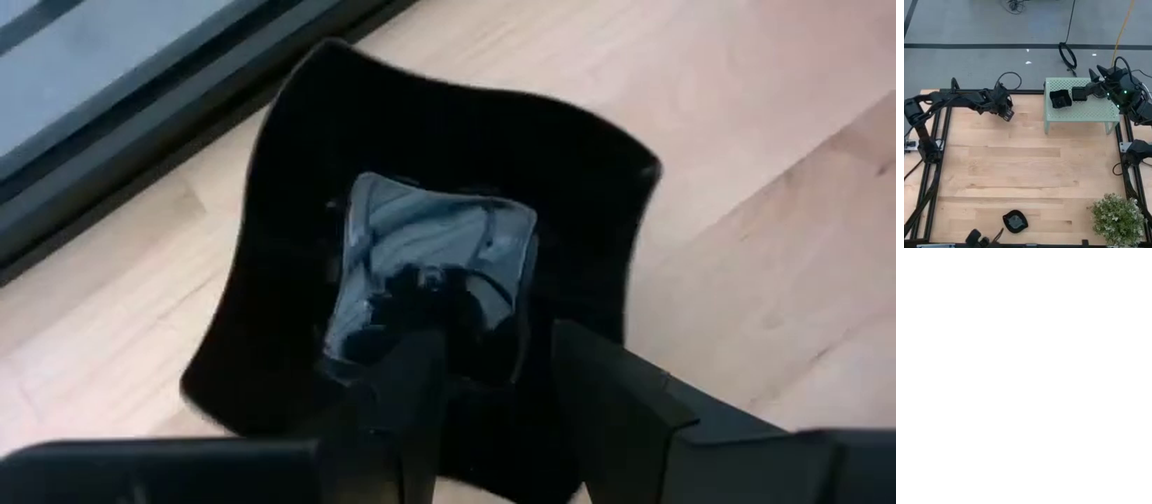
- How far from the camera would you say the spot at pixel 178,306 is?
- 5.4 inches
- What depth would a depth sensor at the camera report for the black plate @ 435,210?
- 4.9 inches
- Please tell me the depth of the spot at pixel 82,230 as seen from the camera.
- 5.5 inches
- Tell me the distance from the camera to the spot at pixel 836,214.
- 5.0 inches
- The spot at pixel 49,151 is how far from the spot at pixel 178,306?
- 2.2 inches
